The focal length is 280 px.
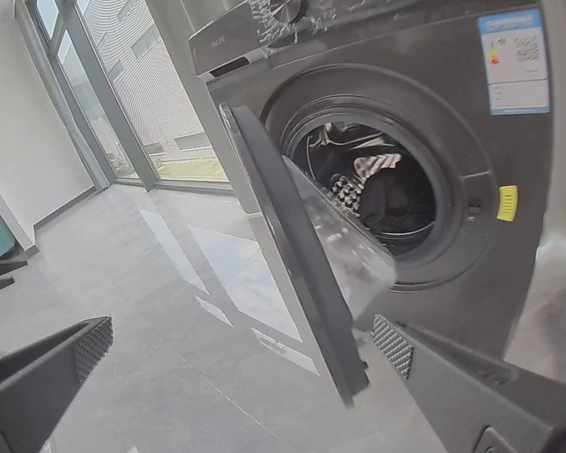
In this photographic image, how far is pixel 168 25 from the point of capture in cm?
95.0

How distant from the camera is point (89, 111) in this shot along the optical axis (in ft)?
8.917

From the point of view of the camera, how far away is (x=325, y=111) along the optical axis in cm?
41.9

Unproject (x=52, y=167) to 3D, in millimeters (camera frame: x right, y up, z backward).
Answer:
(-2991, 672, -2882)

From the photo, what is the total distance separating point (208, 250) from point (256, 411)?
0.860 m

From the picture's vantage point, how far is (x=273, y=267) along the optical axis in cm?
114.9

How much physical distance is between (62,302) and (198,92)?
145.6 cm

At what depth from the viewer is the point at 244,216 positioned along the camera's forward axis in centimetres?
157.1

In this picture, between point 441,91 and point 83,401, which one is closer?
point 441,91

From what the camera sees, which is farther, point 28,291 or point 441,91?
point 28,291

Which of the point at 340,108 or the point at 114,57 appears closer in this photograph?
the point at 340,108

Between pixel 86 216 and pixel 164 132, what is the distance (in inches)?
61.71

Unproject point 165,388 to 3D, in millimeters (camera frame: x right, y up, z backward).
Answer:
(-349, -527, -800)

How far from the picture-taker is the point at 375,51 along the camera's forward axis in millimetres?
305

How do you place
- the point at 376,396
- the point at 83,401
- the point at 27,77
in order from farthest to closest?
1. the point at 27,77
2. the point at 83,401
3. the point at 376,396

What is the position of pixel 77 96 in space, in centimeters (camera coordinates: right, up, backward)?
(-256.3, 156.6, -270.0)

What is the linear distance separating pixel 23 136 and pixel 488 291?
4.271m

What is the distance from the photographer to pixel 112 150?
299.7cm

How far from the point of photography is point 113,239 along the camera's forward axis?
1915mm

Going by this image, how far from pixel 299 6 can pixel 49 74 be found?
3903 mm

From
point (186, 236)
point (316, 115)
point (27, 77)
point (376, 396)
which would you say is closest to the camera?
point (316, 115)

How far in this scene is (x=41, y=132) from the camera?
2.666m

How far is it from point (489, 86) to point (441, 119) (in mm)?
73
